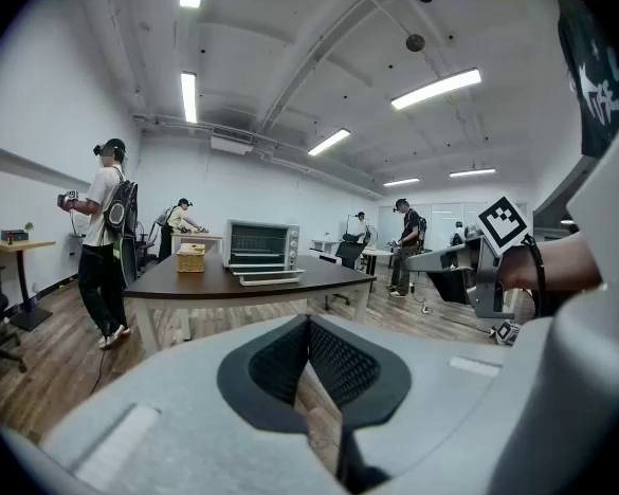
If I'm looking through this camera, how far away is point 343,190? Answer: About 5.60 m from the camera.
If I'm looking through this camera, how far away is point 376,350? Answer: About 0.07 m from the camera.
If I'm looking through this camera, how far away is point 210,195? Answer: About 3.44 m from the camera.
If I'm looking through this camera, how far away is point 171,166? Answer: About 2.82 m from the camera.
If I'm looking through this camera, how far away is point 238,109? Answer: About 2.52 m from the camera.
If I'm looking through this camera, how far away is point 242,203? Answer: About 3.90 m from the camera.
